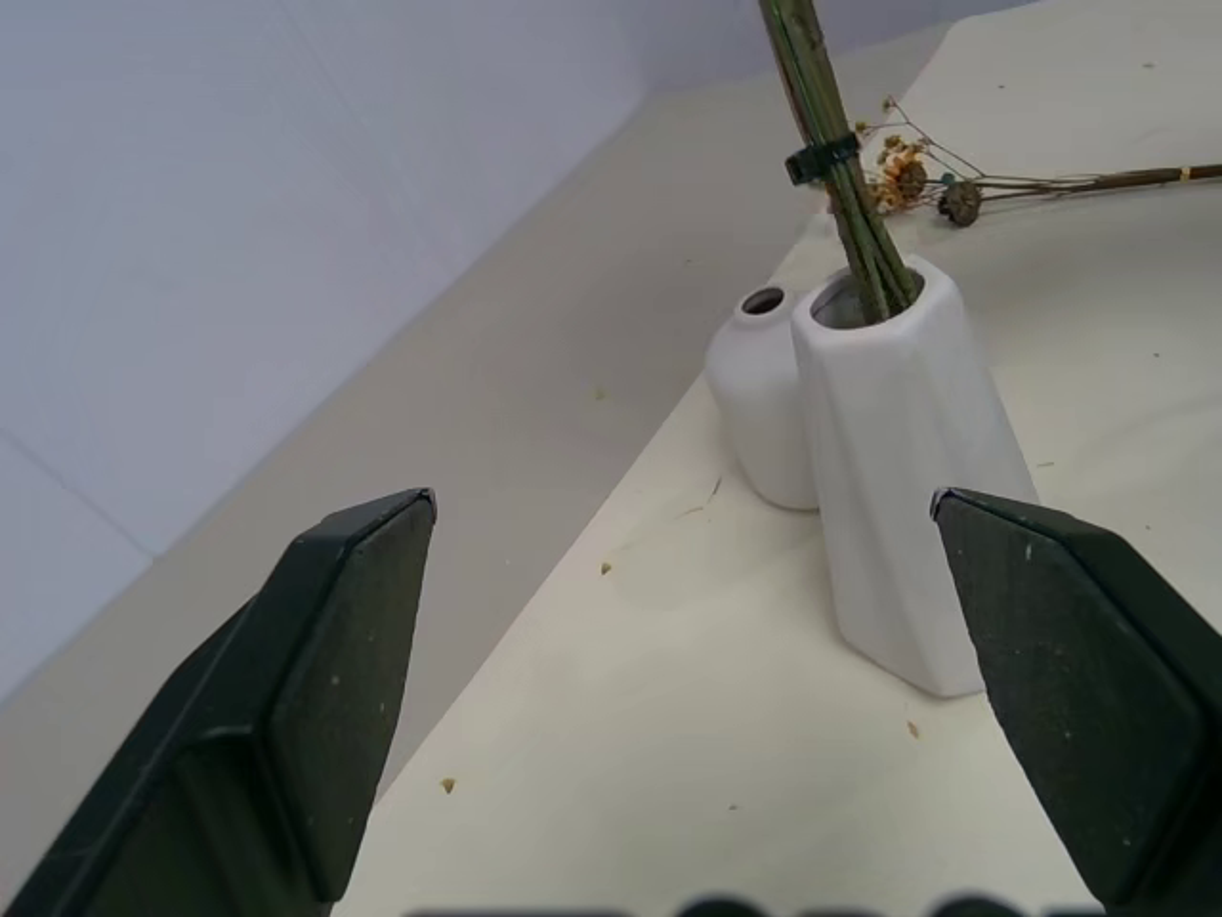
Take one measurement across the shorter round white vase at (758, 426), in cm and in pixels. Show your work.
Physical size ≈ 9.1 cm
Endpoints: (747, 295), (765, 500)
Apparent size = √((765 - 747)² + (500 - 295)²) = 206 px
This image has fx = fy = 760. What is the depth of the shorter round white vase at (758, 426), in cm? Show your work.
Depth = focal length · physical size / apparent size = 760 · 9.1 / 206 = 33.6 cm
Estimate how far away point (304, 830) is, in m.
0.064
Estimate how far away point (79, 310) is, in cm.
56.9
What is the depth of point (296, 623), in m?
0.066
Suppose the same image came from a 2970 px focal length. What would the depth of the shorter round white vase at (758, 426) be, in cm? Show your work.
Depth = focal length · physical size / apparent size = 2970 · 9.1 / 206 = 131.2 cm
